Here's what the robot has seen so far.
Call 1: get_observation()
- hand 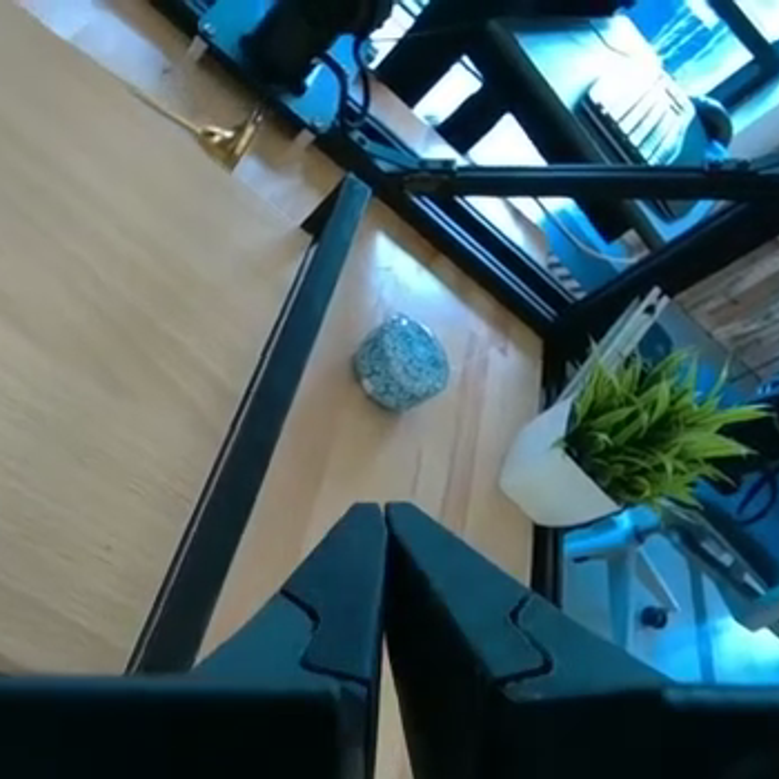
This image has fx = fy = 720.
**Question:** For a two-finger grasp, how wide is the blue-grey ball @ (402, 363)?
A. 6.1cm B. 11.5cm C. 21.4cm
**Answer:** A

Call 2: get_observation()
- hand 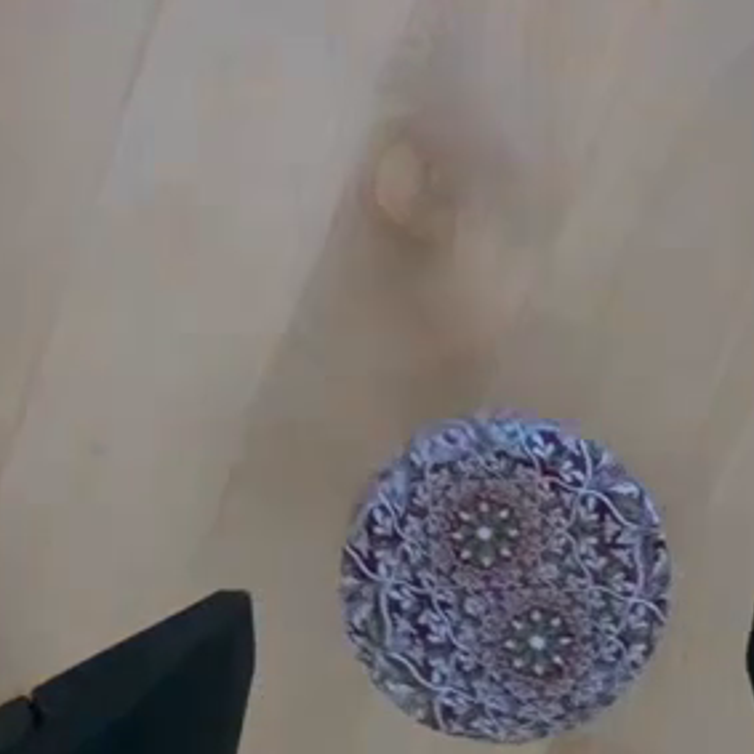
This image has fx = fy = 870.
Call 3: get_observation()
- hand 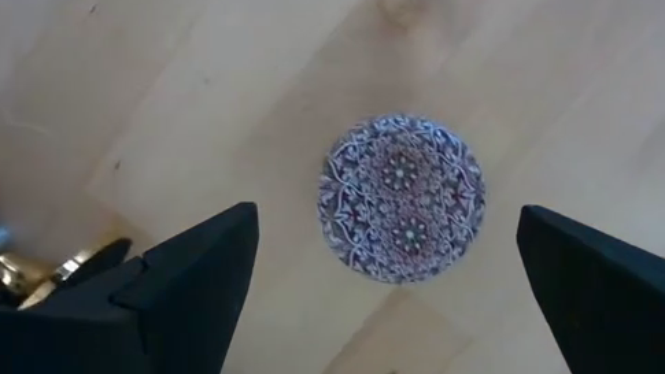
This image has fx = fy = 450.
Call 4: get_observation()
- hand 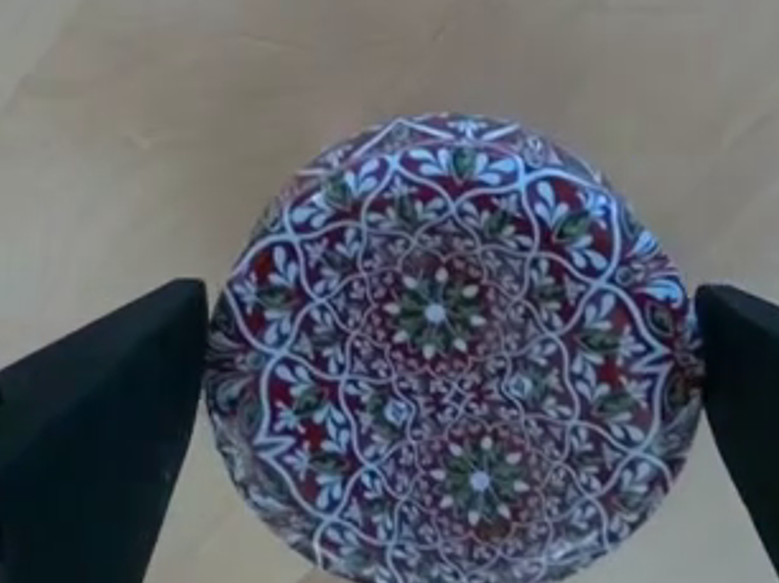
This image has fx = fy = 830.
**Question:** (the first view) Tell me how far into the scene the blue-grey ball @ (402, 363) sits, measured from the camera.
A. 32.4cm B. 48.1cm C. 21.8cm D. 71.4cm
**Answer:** B

